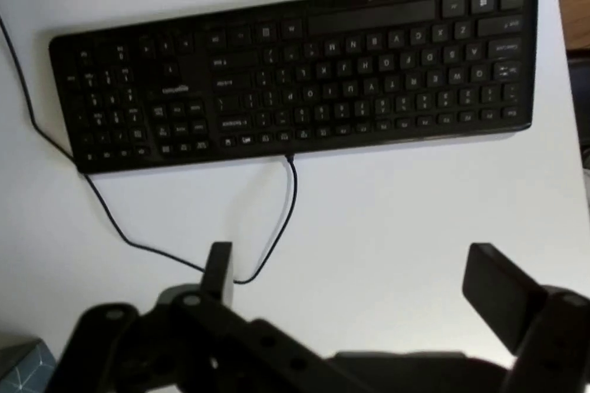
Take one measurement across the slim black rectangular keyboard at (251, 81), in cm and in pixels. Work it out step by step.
Physical size ≈ 44.6 cm
Opposite edges: (60, 101), (534, 53)
Apparent size = sqrt((534 - 60)^2 + (101 - 53)^2) = 476 px
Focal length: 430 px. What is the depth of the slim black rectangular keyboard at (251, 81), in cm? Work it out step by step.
Depth = focal length * physical size / apparent size = 430 * 44.6 / 476 = 40.3 cm
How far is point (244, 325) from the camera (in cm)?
9.7
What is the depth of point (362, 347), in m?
0.54
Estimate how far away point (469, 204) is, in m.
0.45
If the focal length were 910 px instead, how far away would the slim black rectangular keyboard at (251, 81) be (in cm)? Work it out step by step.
Depth = focal length * physical size / apparent size = 910 * 44.6 / 476 = 85.3 cm
